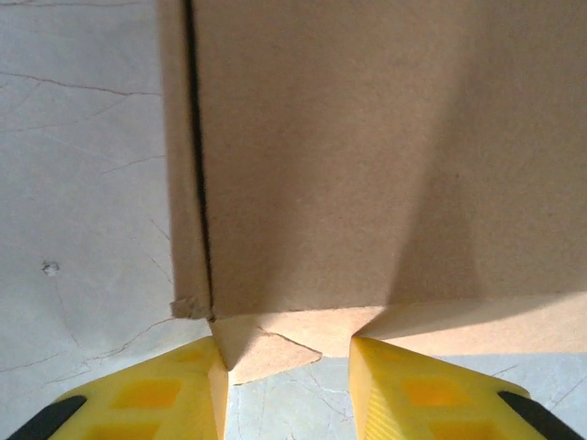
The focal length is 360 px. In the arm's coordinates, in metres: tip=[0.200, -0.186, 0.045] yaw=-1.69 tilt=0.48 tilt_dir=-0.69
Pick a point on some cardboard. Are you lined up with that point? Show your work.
Cardboard: at (378, 158)
Going straight down, the gripper lands at: (291, 357)
Gap right in the picture ≈ 0.012 m
Gap up in the picture ≈ 0.049 m
Picture right, in the arm's axes = (cos(yaw), sin(yaw)) = (cos(-1.69), sin(-1.69)) = (-0.119, -0.993)
Picture up, in the arm's axes = (-sin(yaw), cos(yaw)) = (0.993, -0.119)
Move = gap right × picture right + gap up × picture up = 0.012 × (-0.119, -0.993) + 0.049 × (0.993, -0.119) = (0.047, -0.018) m
New position = tip + move = (0.200, -0.186) + (0.047, -0.018) = (0.247, -0.204) m
Distance to move = √(0.047² + (-0.018)²) = 0.050 m
Lined up (within 0.02 m)? 0.050 ≥ 0.02, so no
